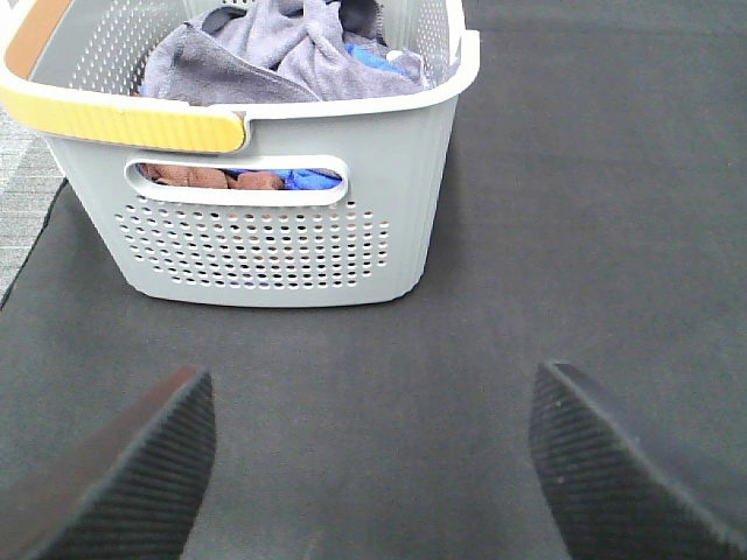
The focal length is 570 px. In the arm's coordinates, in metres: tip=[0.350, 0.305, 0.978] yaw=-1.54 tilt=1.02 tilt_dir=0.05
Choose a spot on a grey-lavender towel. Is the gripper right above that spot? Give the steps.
Grey-lavender towel: at (274, 53)
Going straight down, the gripper lands: below the image
Error right in the image ≈ -0.082 m
Error up in the image ≈ 0.391 m
Image right, in the arm's axes = (cos(yaw), sin(yaw)) = (cos(-1.54), sin(-1.54)) = (0.031, -1.000)
Image up, in the arm's axes = (-sin(yaw), cos(yaw)) = (1.000, 0.031)
Move = error right · image right + error up · image up = -0.082 · (0.031, -1.000) + 0.391 · (1.000, 0.031) = (0.388, 0.094) m
Goal = tip + move = (0.350, 0.305) + (0.388, 0.094) = (0.738, 0.399) m
Length of the move = √(0.388² + 0.094²) = 0.399 m
Lined up (within 0.02 m)? 0.399 ≥ 0.02, so no
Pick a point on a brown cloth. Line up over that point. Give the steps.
Brown cloth: at (188, 177)
Going straight down, the gripper lands: below the image
Error right in the image ≈ -0.136 m
Error up in the image ≈ 0.263 m
Image right, in the arm's axes = (cos(yaw), sin(yaw)) = (cos(-1.54), sin(-1.54)) = (0.031, -1.000)
Image up, in the arm's axes = (-sin(yaw), cos(yaw)) = (1.000, 0.031)
Move = error right · image right + error up · image up = -0.136 · (0.031, -1.000) + 0.263 · (1.000, 0.031) = (0.259, 0.144) m
Goal = tip + move = (0.350, 0.305) + (0.259, 0.144) = (0.609, 0.449) m
Length of the move = √(0.259² + 0.144²) = 0.296 m
Lined up to begin with (within 0.02 m)? 0.296 ≥ 0.02, so no
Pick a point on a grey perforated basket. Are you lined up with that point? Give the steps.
Grey perforated basket: at (281, 245)
Going straight down, the gripper lands: below the image
Error right in the image ≈ -0.055 m
Error up in the image ≈ 0.177 m
Image right, in the arm's axes = (cos(yaw), sin(yaw)) = (cos(-1.54), sin(-1.54)) = (0.031, -1.000)
Image up, in the arm's axes = (-sin(yaw), cos(yaw)) = (1.000, 0.031)
Move = error right · image right + error up · image up = -0.055 · (0.031, -1.000) + 0.177 · (1.000, 0.031) = (0.175, 0.060) m
Goal = tip + move = (0.350, 0.305) + (0.175, 0.060) = (0.525, 0.365) m
Length of the move = √(0.175² + 0.060²) = 0.185 m
Lined up (within 0.02 m)? 0.185 ≥ 0.02, so no
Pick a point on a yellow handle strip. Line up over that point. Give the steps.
Yellow handle strip: at (130, 123)
Going straight down, the gripper lands: below the image
Error right in the image ≈ -0.115 m
Error up in the image ≈ 0.171 m
Image right, in the arm's axes = (cos(yaw), sin(yaw)) = (cos(-1.54), sin(-1.54)) = (0.031, -1.000)
Image up, in the arm's axes = (-sin(yaw), cos(yaw)) = (1.000, 0.031)
Move = error right · image right + error up · image up = -0.115 · (0.031, -1.000) + 0.171 · (1.000, 0.031) = (0.167, 0.120) m
Goal = tip + move = (0.350, 0.305) + (0.167, 0.120) = (0.517, 0.425) m
Length of the move = √(0.167² + 0.120²) = 0.206 m
Lined up to begin with (within 0.02 m)? 0.206 ≥ 0.02, so no
